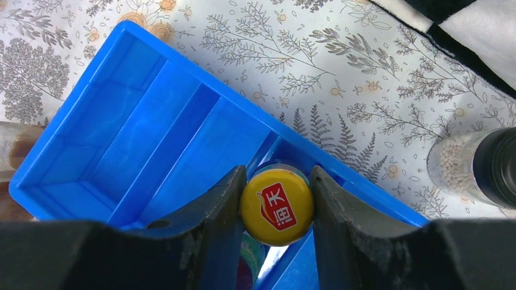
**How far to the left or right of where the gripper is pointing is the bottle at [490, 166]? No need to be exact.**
15 centimeters right to line up with the bottle at [490, 166].

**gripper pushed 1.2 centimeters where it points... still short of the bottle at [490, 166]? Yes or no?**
yes

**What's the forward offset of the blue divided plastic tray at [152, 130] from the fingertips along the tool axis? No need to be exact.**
Roughly 14 centimeters ahead of the tips.

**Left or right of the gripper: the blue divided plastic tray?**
Should be left.

